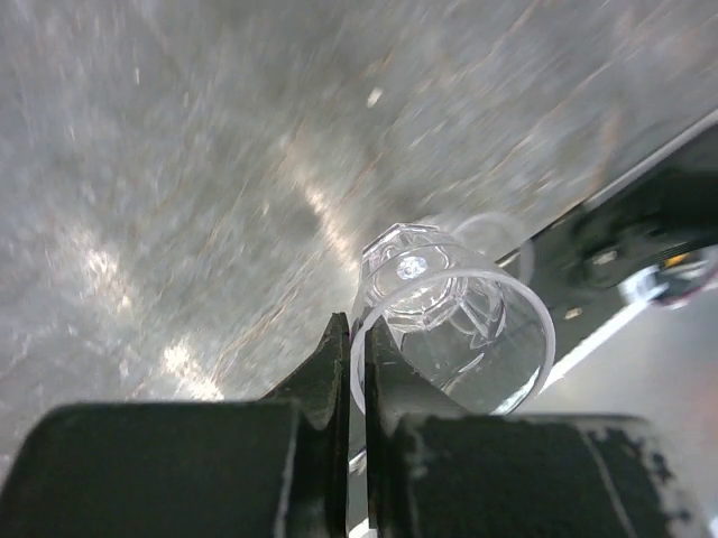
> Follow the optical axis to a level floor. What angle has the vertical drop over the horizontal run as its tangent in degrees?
about 67 degrees
